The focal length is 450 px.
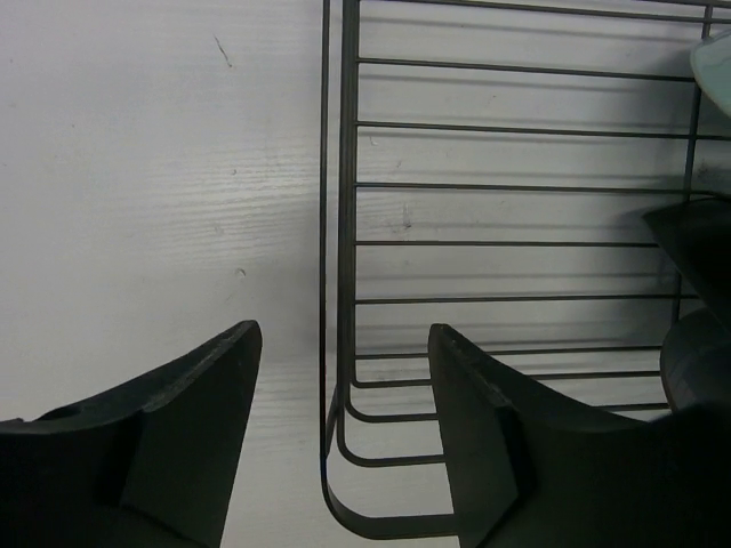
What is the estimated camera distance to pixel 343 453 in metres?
0.261

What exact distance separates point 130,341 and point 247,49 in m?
0.166

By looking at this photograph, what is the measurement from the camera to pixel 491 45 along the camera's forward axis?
24.2 centimetres

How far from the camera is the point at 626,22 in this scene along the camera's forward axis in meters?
0.249

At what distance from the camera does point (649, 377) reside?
10.94 inches

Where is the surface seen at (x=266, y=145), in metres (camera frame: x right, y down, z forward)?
(-0.050, -0.072, 0.235)

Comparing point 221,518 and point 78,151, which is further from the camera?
point 78,151

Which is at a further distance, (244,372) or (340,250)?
(340,250)

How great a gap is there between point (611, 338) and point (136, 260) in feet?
0.914

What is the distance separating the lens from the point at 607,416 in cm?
7.4

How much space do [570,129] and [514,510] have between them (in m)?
0.239

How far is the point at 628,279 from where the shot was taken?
268 mm

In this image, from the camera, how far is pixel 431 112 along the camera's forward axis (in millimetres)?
242

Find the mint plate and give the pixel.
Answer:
[714,70]

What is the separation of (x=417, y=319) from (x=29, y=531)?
21.5 cm

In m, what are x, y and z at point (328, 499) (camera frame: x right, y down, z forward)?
(-0.019, 0.129, 0.263)

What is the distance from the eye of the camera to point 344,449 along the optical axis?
261 mm
